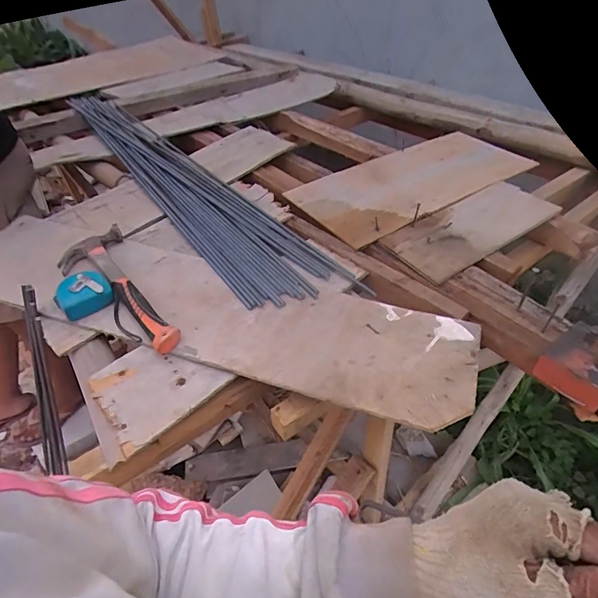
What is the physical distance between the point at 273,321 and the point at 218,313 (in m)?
0.089

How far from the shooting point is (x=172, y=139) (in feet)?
3.882

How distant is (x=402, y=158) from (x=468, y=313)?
1.701 feet

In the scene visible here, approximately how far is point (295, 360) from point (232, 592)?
329 millimetres

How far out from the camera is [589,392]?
1.848 ft

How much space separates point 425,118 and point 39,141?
3.722ft

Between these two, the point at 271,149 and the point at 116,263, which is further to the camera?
the point at 271,149

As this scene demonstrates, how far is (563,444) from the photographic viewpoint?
5.436 ft

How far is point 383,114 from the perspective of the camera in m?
1.502

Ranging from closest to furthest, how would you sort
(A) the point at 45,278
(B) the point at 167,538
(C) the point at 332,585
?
(C) the point at 332,585 → (B) the point at 167,538 → (A) the point at 45,278

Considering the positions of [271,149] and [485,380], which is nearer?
[271,149]

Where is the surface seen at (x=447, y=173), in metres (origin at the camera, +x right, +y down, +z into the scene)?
(0.343, -0.289, 0.976)

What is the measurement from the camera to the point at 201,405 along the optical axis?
57.7cm

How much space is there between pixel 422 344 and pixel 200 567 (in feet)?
1.371

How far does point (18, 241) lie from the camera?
822 mm

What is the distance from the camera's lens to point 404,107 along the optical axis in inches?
56.67

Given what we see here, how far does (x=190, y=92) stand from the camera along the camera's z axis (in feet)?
4.510

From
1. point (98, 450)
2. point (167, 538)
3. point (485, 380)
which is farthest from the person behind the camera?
point (485, 380)

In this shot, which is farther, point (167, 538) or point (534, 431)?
point (534, 431)

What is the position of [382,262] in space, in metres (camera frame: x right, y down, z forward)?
(0.150, -0.066, 0.764)

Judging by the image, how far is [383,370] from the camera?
586 mm

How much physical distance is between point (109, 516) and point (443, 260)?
25.35 inches

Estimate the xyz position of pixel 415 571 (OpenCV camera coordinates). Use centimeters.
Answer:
(7.6, 17.8, 27.6)
